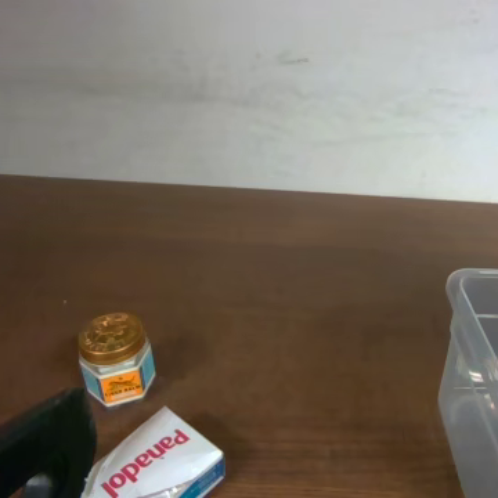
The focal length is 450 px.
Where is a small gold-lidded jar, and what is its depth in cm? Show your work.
Pixel: (112, 339)
Opposite edges: (105, 316), (126, 402)
Size in pixels = √((126 − 105)² + (402 − 316)²) = 89 px
Real size ≈ 5.7 cm
Depth = focal length × real size / size in pixels = 450 × 5.7 / 89 = 28.8 cm
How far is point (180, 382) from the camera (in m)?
0.315
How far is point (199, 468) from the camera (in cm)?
22.9
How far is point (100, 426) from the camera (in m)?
0.278
